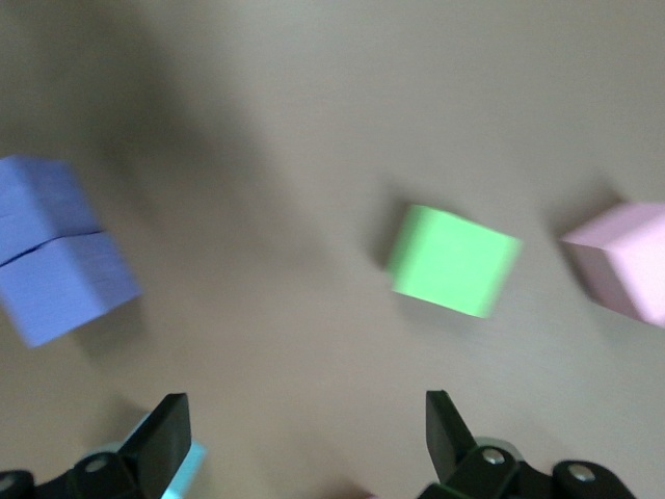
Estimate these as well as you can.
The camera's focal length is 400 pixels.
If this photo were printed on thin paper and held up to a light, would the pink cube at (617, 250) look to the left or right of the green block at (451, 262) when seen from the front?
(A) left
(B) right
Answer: B
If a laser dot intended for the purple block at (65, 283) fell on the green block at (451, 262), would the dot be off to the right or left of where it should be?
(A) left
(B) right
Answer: B
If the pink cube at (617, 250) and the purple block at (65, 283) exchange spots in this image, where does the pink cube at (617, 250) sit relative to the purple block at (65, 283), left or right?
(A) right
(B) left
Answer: B
